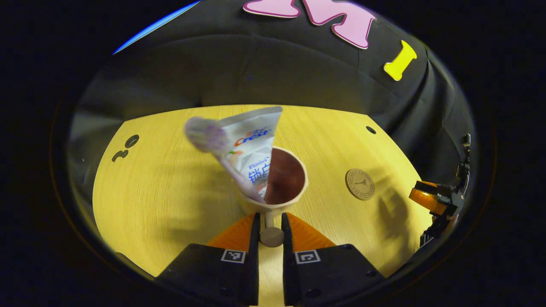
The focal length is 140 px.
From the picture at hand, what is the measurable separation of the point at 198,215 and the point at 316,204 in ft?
0.606

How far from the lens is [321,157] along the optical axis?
0.285 metres

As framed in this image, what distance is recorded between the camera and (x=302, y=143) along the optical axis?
30.6 cm

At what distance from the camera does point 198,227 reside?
0.147 meters

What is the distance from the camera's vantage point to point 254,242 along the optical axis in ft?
0.272

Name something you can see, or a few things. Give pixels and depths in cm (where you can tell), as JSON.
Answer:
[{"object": "white toothpaste tube", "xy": [252, 147]}, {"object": "lilac-headed plastic toothbrush", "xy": [204, 135]}, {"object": "round brown coaster", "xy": [360, 184], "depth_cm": 24.9}, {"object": "wooden desktop", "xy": [170, 179], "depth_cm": 18.6}, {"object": "beige plastic cup", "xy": [279, 181]}]

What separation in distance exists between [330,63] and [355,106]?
0.292 meters

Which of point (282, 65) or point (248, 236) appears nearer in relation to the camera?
point (248, 236)

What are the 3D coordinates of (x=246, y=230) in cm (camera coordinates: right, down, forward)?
(-2.2, 7.2, 10.1)

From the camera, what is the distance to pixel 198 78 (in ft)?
0.791

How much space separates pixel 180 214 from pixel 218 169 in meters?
0.111

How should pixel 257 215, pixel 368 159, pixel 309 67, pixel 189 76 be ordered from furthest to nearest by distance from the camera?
pixel 368 159, pixel 309 67, pixel 189 76, pixel 257 215

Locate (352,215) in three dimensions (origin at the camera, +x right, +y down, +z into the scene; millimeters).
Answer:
(146, 121, 195)

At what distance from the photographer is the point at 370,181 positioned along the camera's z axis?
10.26 inches

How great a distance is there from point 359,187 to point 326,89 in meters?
0.341

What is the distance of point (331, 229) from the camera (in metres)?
0.175

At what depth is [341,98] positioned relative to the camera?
0.419 m

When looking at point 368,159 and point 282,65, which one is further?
point 368,159
